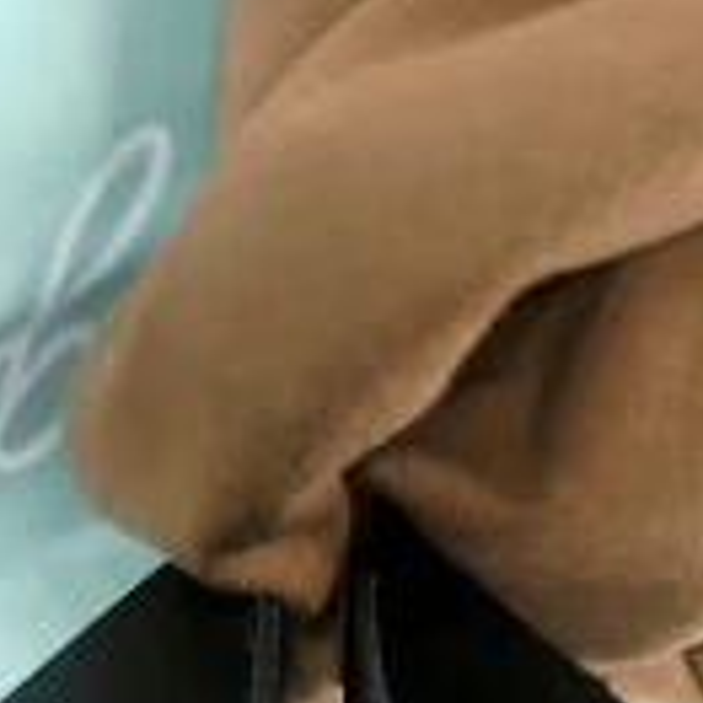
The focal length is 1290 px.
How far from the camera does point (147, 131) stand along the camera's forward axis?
0.139 m

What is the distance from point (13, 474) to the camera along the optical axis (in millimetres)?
148

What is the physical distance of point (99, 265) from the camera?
0.143 metres

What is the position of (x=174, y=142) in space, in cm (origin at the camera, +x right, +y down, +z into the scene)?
(-1.9, -2.3, 14.2)

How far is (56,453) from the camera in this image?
151mm

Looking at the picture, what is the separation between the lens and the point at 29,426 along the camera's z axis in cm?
14.6

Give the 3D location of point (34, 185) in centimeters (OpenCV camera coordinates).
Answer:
(-3.3, -1.7, 13.3)

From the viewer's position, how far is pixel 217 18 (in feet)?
0.452

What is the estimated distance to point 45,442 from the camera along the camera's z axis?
149 millimetres

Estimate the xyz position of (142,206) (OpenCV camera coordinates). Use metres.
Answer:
(-0.023, -0.016, 0.143)

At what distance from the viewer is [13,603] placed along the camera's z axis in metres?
0.156

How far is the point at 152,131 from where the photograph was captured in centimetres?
13.9
